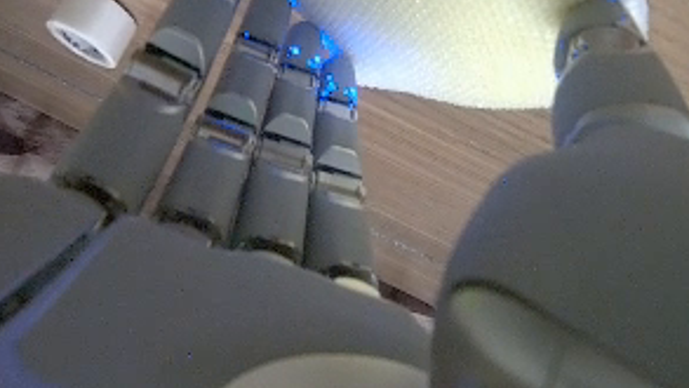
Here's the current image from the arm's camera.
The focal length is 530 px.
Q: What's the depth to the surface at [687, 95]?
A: 16.4 cm.
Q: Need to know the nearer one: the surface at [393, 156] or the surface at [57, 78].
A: The surface at [393, 156].
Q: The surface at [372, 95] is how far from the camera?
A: 24.8 cm.
